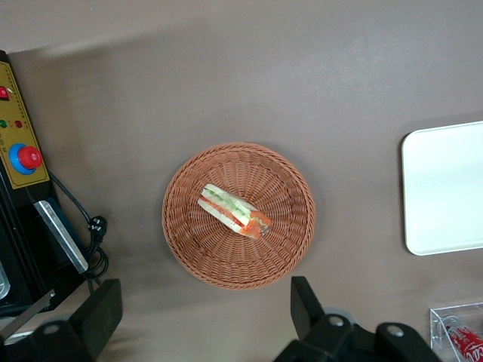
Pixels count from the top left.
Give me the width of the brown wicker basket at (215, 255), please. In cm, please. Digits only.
28.9
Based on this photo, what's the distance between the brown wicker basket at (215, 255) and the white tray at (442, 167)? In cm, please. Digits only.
49.9
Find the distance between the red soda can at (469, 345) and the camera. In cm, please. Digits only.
58.4
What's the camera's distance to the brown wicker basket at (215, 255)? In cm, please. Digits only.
61.9
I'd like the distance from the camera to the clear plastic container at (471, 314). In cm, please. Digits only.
65.0
